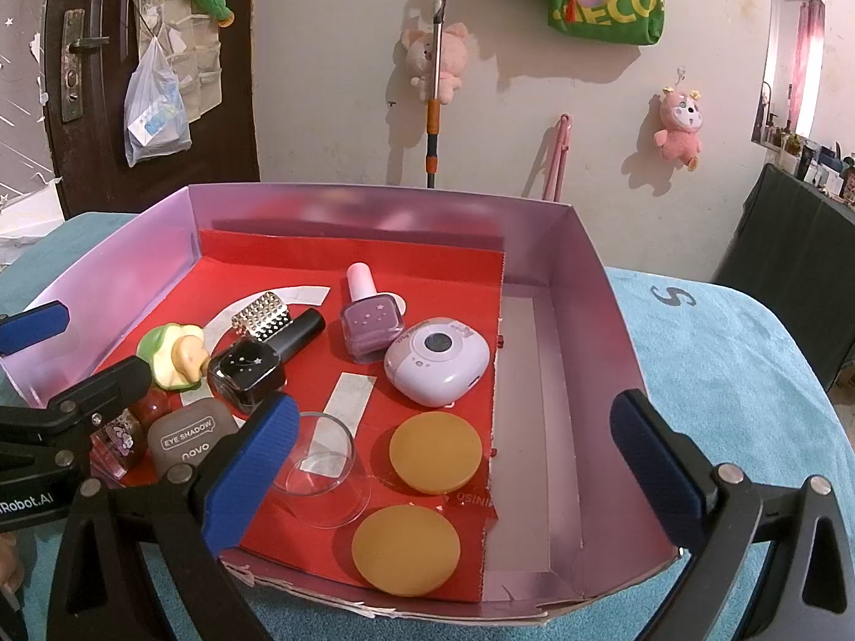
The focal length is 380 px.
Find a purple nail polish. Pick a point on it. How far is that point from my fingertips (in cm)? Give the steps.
Where the fingertips would meet: at (456, 389), depth ≈ 12.9 cm
Purple nail polish: at (371, 321), depth ≈ 20.8 cm
Forward = object depth − fingertip depth = 20.8 − 12.9 = 7.9 cm
Right of the fingertips ≈ -4.7 cm
Down from the fingertips ≈ -1.7 cm
Distance = √(forward² + right² + down²) = √(7.9² + (-4.7)² + (-1.7)²) = 9.3 cm
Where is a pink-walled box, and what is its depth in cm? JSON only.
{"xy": [576, 532], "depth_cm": 13.0}
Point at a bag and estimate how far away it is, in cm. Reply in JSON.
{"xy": [156, 129], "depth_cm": 61.7}
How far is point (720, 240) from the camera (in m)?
1.156
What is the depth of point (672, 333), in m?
0.243
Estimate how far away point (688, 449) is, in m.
0.070
